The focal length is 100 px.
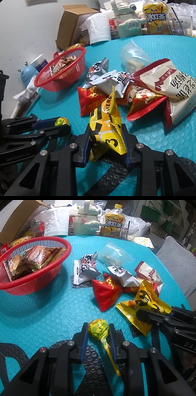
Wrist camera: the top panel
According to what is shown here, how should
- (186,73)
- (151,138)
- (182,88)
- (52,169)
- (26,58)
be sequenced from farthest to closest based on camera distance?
(26,58) → (186,73) → (151,138) → (182,88) → (52,169)

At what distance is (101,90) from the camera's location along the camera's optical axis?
15.8cm

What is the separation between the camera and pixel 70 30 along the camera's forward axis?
399 millimetres

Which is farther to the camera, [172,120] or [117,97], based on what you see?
[117,97]

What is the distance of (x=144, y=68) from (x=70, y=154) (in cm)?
14.0

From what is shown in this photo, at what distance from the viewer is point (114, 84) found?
14.2cm

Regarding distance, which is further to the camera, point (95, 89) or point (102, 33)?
point (102, 33)

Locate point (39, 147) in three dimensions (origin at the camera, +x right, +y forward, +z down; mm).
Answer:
(-70, 94, 57)

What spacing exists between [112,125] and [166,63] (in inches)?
4.60

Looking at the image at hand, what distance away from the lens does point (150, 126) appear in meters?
0.114

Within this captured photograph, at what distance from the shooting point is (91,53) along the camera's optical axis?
33.3 centimetres

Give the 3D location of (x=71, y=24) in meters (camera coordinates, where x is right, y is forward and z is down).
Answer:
(-0.133, 0.369, -0.346)

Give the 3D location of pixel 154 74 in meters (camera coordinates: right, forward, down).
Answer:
(0.075, 0.117, -0.032)

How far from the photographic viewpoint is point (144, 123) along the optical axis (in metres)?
0.120

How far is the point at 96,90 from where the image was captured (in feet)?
0.530

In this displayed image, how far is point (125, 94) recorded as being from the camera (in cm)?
12.7

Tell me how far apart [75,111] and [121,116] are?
9.2 centimetres

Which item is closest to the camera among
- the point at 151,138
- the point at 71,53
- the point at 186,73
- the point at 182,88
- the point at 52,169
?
the point at 52,169

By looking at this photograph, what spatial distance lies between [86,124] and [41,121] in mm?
80

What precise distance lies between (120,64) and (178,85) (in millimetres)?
161

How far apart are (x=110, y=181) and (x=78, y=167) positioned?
0.059 meters

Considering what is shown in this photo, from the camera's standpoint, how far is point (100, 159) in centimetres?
11.3

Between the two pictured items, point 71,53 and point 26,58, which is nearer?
point 71,53
